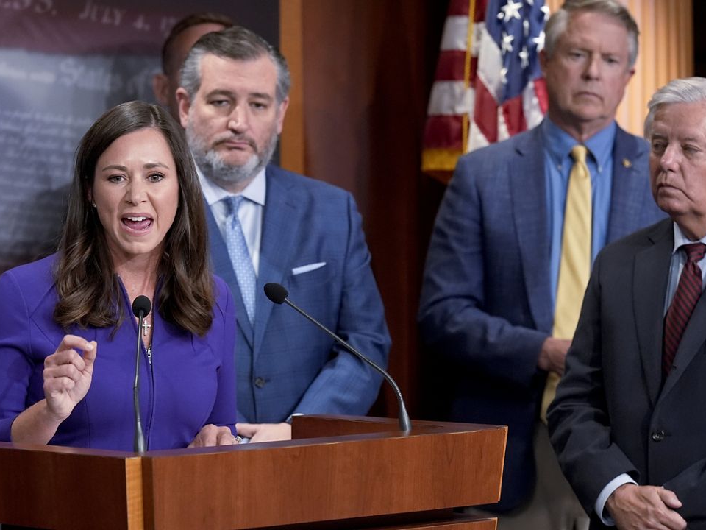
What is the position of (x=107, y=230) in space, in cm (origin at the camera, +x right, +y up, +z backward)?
(-53, 7, -526)

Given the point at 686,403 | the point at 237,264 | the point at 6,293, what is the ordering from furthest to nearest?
1. the point at 237,264
2. the point at 686,403
3. the point at 6,293

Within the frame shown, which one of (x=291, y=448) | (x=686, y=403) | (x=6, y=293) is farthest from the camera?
(x=686, y=403)

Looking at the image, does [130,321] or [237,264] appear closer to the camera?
[130,321]

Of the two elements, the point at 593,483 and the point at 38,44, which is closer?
the point at 593,483

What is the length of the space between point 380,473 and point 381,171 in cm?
631

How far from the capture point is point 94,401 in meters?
4.88

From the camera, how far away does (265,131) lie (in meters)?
7.42

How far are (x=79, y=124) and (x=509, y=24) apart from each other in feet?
8.69

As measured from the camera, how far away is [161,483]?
3638mm

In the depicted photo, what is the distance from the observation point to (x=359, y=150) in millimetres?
10166

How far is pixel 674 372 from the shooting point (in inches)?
235

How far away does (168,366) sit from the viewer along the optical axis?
5.11 m

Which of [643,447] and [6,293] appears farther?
[643,447]

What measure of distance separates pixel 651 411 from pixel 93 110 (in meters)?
2.62

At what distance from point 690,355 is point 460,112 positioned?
417 cm

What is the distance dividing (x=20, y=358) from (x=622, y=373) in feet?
6.15

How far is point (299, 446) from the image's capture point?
394cm

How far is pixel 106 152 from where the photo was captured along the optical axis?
529cm

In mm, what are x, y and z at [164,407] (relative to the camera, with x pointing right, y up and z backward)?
(-389, -294, -5030)

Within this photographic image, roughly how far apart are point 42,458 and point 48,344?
3.26 ft

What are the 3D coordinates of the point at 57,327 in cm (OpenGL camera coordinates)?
(-60, -13, -496)

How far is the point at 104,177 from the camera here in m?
5.25
